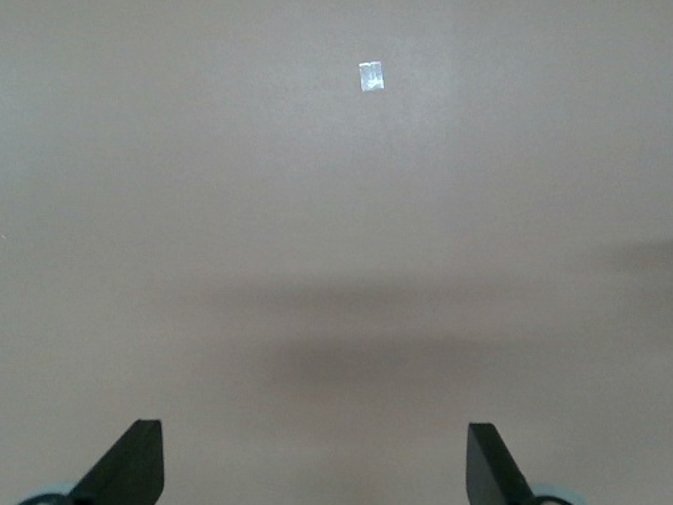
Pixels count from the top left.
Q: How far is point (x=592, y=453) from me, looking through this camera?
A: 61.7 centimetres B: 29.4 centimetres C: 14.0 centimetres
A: A
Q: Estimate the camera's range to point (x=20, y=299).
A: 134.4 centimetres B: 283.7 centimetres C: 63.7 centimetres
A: C
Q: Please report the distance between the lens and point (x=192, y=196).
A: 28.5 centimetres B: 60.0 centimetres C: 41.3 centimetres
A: B
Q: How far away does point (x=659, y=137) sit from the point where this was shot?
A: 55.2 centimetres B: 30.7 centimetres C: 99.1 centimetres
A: A
